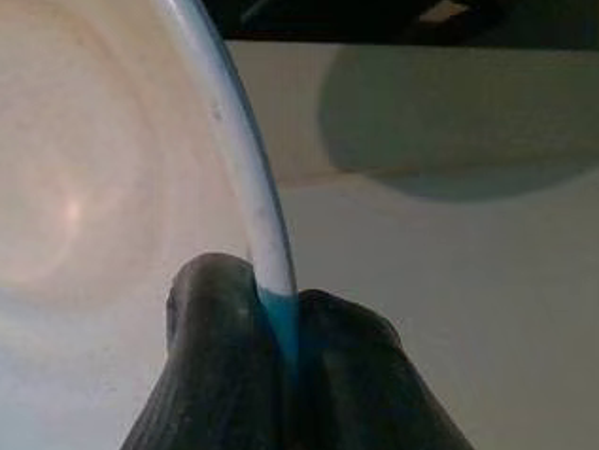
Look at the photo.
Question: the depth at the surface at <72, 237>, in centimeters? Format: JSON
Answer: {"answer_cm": 14.5}

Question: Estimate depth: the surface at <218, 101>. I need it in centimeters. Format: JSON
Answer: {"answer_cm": 7.7}

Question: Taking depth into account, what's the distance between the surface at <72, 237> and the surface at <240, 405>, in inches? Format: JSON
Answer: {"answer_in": 3.4}

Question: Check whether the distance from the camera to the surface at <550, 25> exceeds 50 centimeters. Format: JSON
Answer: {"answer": true}

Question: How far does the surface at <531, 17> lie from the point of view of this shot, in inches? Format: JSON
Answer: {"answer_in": 38.1}

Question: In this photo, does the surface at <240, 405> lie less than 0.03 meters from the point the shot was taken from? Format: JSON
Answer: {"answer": false}

